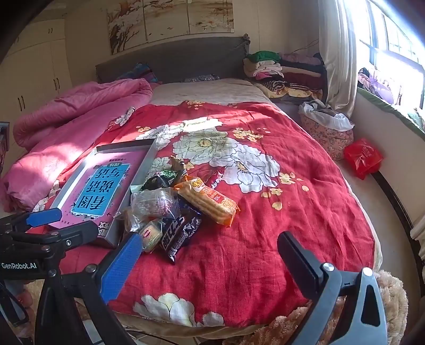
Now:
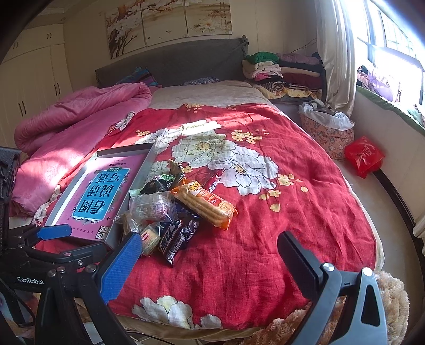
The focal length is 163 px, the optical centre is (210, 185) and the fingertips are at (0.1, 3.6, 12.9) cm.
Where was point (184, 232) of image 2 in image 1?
[187, 229]
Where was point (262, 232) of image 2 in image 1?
[265, 230]
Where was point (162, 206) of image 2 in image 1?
[164, 203]
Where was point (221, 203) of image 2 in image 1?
[223, 200]
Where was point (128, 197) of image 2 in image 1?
[130, 193]
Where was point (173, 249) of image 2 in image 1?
[175, 246]
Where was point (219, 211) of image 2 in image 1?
[222, 208]
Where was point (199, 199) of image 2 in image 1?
[202, 195]
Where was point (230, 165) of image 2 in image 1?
[232, 162]
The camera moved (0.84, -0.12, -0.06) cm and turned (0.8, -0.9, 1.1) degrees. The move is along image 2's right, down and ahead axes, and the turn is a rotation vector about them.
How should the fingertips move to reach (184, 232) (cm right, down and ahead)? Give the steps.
Same point in image 1: (187, 229)
Lens distortion: small
Corrected for the turn = (187, 229) rotated by (-0.8, 0.9, -1.1) degrees = (190, 232)
Parallax in x = 190 - 184 = 6 px, too small to triangulate
Depth by eye: about 20.9 cm
Right of the camera: about -3.4 cm
Down from the camera: about 6.2 cm
From the fingertips = (right, down, depth) - fingertips = (-3.4, 6.2, 20.9) - (0.1, 3.6, 12.9) = (-3.5, 2.6, 8.0) cm
Between the fingers? no
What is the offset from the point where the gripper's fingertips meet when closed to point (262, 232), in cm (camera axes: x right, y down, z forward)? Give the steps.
Same point in image 1: (265, 230)
Lens distortion: small
Corrected for the turn = (265, 230) rotated by (-0.8, 0.9, -1.1) degrees = (269, 232)
Parallax in x = 269 - 262 = 7 px, too small to triangulate
Depth by eye: about 21.6 cm
Right of the camera: about 7.4 cm
Down from the camera: about 6.6 cm
From the fingertips = (right, down, depth) - fingertips = (7.4, 6.6, 21.6) - (0.1, 3.6, 12.9) = (7.3, 3.0, 8.7) cm
Between the fingers? no
